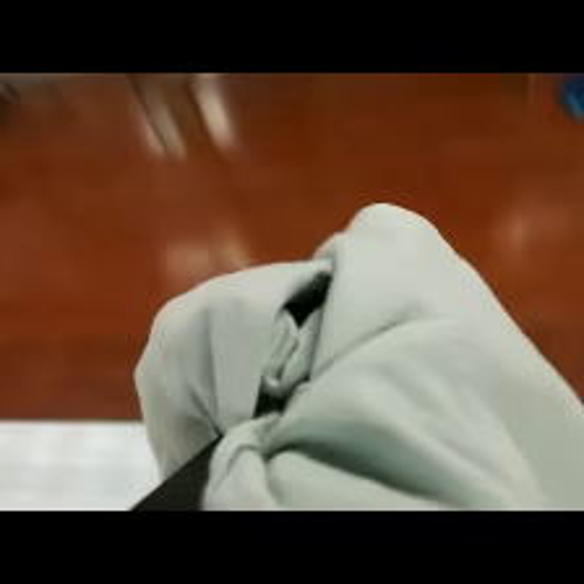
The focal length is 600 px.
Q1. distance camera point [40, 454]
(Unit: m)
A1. 0.761 m.

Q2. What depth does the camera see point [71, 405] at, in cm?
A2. 73.9 cm.

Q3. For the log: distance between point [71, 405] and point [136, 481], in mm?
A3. 126 mm.

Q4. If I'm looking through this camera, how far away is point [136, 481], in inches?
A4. 27.9 in.

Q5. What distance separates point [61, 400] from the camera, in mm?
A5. 744 mm.

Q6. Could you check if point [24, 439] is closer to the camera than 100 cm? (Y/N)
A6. Y.

